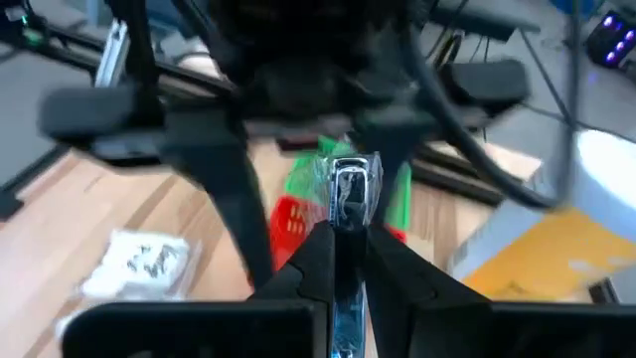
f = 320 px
Estimate the distance from the camera to point <120, 265>. (in cm) Number only. Answer: 30.0
Estimate the distance from the camera to point <261, 129>. (in cm) Number only. Answer: 13.5
Estimate the distance from the camera to point <421, 290>. (in cm) Number only. Answer: 6.3
Estimate the distance from the camera to point <215, 137>. (in cm) Number only. Answer: 11.4
